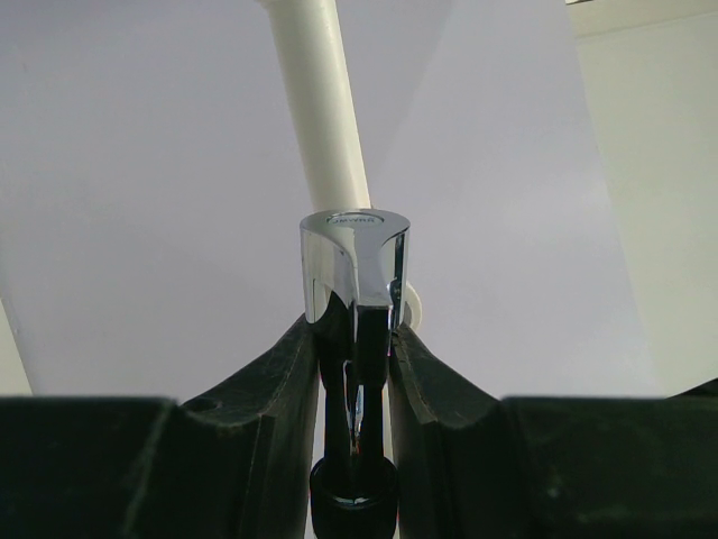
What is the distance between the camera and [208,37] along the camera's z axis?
0.599m

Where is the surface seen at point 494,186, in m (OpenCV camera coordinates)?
(0.207, -0.127, 0.680)

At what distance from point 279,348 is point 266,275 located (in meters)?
0.526

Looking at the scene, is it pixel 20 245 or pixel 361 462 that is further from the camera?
pixel 20 245

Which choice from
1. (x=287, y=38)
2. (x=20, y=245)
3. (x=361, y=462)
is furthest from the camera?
(x=20, y=245)

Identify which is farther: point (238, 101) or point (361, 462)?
point (238, 101)

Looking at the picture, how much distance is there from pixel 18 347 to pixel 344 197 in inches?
23.24

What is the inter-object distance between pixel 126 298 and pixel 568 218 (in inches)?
26.51

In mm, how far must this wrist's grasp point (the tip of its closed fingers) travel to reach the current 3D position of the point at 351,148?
67

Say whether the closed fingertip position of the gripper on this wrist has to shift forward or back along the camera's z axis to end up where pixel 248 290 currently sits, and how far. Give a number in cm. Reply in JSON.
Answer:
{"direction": "forward", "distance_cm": 46.6}

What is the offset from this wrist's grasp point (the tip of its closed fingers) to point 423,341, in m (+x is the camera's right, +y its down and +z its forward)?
(0.098, 0.092, 0.515)

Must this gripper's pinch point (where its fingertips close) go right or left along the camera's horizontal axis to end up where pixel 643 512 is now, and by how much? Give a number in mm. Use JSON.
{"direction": "right", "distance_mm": 22}

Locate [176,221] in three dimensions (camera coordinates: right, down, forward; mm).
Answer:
(-250, -64, 596)

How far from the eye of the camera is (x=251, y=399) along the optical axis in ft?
0.248

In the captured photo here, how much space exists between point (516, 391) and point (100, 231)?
2.141 ft

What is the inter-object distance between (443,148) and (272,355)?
24.08 inches

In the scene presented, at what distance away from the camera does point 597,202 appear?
0.721 metres

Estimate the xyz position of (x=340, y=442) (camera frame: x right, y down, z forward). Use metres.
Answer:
(-0.005, 0.044, 0.112)

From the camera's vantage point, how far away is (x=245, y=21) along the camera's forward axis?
1.994 feet

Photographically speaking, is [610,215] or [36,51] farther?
[610,215]

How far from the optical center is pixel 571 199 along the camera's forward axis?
710 millimetres

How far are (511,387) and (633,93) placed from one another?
559 millimetres

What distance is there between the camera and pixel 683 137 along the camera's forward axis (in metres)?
0.792

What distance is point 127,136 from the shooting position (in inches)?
22.87

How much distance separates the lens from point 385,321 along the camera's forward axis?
0.345 ft

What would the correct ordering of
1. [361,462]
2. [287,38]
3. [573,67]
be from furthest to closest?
1. [573,67]
2. [287,38]
3. [361,462]

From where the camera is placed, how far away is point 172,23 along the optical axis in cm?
59.0
